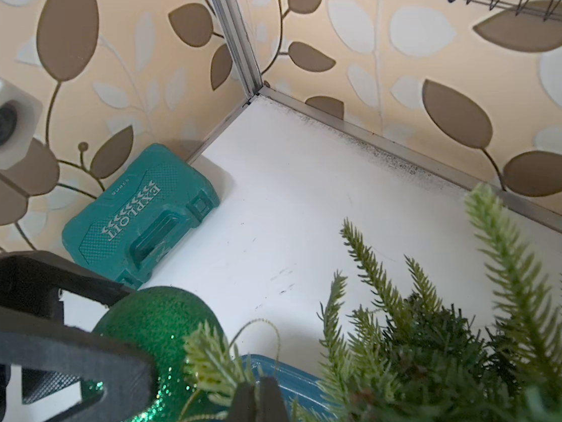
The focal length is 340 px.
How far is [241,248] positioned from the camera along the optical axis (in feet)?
1.790

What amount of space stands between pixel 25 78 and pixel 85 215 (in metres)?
0.231

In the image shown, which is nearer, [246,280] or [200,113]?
[246,280]

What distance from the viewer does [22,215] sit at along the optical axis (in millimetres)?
532

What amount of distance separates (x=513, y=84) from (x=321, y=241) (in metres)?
0.286

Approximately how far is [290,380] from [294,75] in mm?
493

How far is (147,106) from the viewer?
61.4 cm

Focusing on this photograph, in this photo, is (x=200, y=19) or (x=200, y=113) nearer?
(x=200, y=19)

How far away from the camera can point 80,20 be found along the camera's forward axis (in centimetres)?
47.1

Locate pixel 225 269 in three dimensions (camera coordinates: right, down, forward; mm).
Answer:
(-90, 86, 532)

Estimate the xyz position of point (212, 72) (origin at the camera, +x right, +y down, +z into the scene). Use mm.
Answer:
(-146, -269, 689)

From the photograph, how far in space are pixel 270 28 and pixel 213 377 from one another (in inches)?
23.83

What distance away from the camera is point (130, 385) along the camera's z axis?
10.2 centimetres

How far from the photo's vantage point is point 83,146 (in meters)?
0.555

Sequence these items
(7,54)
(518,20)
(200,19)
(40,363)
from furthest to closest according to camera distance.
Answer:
(200,19), (7,54), (518,20), (40,363)

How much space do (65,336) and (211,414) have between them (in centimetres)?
5.8

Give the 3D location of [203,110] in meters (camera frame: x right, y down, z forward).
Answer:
(-0.170, -0.204, 0.717)

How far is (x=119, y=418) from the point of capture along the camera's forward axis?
0.102 m

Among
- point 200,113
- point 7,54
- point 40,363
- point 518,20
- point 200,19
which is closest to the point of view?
point 40,363

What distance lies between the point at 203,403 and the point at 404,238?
0.429 m

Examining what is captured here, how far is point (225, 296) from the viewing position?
1.665 feet

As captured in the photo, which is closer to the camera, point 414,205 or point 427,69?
point 427,69

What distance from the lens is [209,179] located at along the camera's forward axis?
0.638 metres
